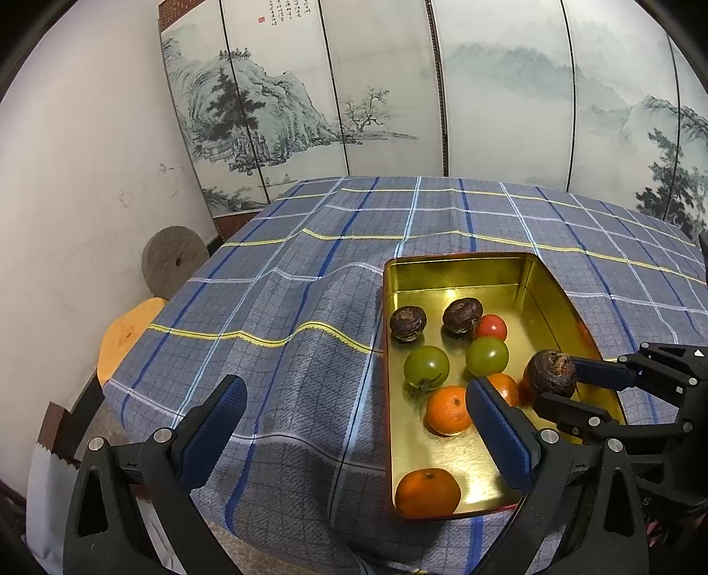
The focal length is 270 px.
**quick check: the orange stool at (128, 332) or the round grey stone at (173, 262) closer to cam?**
the orange stool

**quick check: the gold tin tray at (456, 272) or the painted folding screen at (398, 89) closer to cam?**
the gold tin tray

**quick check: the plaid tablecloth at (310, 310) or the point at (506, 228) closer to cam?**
the plaid tablecloth at (310, 310)

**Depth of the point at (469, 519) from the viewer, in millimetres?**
126 millimetres

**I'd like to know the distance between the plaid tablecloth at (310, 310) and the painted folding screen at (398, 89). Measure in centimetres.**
95.0 centimetres

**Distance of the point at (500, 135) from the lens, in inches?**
28.2 inches

